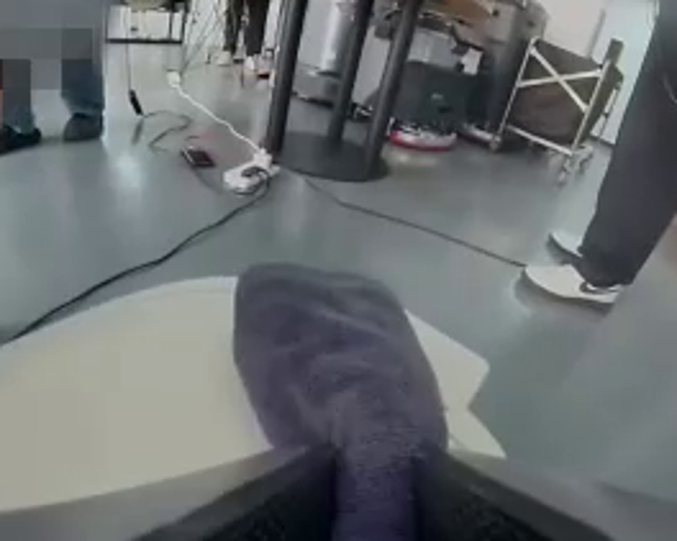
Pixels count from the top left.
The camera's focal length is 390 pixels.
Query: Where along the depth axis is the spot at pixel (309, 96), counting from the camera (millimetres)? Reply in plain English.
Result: The distance between the lens and the spot at pixel (309, 96) is 2440 millimetres.
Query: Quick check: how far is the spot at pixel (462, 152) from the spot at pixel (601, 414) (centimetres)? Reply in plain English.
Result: The distance of the spot at pixel (462, 152) from the spot at pixel (601, 414) is about 184.7 centimetres.
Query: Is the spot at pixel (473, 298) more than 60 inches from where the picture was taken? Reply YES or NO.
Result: NO
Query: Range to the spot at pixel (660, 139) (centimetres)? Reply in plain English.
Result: The z-distance from the camera to the spot at pixel (660, 139) is 78.0 centimetres.
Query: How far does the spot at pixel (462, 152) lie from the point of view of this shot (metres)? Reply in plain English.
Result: From the lens, the spot at pixel (462, 152) is about 2.220 metres away.
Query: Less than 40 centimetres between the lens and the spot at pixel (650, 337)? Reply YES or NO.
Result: NO
